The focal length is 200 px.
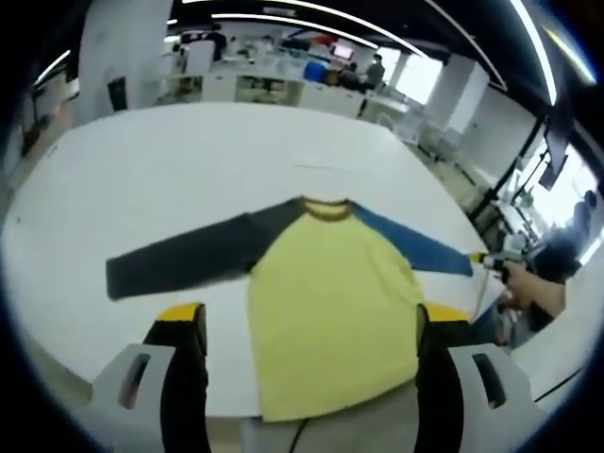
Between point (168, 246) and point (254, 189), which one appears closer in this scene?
point (168, 246)

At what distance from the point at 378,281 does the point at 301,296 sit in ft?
0.528

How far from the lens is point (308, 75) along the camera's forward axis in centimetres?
197.1

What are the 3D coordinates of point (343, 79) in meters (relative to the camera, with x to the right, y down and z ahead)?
(0.422, -1.804, 2.068)

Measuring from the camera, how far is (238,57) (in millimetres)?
3532

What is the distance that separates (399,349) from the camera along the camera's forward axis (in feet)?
0.911

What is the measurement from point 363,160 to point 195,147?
59.2 centimetres

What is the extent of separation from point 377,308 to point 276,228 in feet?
0.816

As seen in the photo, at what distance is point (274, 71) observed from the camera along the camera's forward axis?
70.97 inches

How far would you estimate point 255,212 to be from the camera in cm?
41.1

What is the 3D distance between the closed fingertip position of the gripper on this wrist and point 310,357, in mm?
197

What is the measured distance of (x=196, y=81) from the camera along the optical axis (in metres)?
3.070

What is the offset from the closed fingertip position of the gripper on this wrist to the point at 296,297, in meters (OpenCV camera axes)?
(-0.019, 0.075, 0.187)

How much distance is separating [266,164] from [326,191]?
0.184 metres

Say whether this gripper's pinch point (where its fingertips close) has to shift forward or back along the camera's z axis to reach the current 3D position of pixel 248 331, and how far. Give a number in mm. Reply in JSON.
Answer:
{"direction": "forward", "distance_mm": 130}

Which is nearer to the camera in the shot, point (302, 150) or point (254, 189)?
point (254, 189)

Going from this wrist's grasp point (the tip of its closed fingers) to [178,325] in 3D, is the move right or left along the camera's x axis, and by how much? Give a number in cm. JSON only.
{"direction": "left", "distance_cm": 6.4}

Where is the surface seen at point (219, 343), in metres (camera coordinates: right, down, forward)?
(-0.131, 0.177, 0.230)

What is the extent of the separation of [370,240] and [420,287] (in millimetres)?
163

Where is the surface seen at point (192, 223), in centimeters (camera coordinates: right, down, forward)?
(-23.6, 0.4, 35.2)

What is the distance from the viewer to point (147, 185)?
37.9cm

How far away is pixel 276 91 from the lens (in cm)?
392.3

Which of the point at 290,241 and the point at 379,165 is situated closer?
the point at 290,241

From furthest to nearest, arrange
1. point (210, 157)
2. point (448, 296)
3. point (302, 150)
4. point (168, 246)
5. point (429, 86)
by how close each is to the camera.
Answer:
point (429, 86), point (302, 150), point (210, 157), point (448, 296), point (168, 246)

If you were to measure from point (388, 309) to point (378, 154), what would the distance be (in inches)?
26.77

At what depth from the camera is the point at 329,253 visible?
0.387 meters

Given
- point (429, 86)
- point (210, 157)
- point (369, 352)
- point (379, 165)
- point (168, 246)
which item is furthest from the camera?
point (429, 86)
